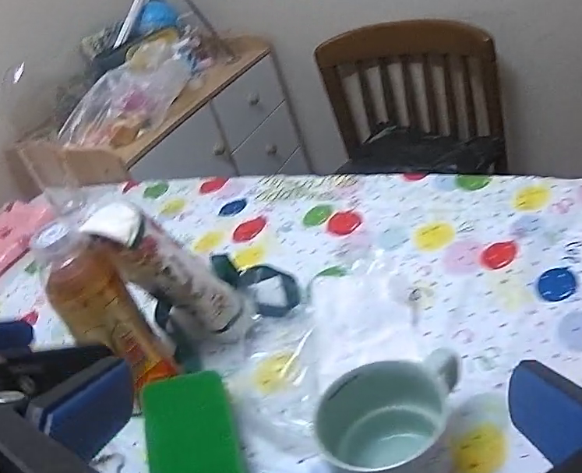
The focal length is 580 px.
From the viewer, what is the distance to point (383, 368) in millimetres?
359

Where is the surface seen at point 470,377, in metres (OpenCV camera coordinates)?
(0.134, 0.106, 0.412)

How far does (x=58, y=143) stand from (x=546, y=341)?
0.902 metres

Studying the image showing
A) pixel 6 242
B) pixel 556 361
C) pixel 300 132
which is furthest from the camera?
pixel 300 132

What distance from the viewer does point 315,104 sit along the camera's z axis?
4.631 feet

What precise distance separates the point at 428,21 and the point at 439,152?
27.6cm

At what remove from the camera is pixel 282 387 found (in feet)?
1.518

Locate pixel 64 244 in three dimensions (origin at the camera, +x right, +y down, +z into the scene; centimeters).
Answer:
(-17.3, 0.6, 41.9)

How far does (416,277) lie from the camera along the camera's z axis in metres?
0.528

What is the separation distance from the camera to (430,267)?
532 mm

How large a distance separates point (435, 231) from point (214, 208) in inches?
12.51

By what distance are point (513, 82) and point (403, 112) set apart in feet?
0.879

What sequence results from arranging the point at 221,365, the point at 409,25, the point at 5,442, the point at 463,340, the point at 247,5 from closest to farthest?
the point at 5,442 < the point at 463,340 < the point at 221,365 < the point at 409,25 < the point at 247,5

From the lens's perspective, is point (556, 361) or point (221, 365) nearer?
point (556, 361)

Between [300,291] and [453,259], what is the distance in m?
0.150

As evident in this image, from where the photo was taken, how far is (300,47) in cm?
133.7

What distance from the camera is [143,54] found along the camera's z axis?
1.092m

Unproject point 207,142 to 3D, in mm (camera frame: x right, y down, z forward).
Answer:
(-169, -189, 1152)

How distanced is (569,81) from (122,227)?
1.031 metres

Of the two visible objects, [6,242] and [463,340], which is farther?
[6,242]

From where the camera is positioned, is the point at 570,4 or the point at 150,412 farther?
the point at 570,4

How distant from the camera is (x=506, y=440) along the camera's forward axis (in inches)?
13.99

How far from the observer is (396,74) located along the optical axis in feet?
4.151
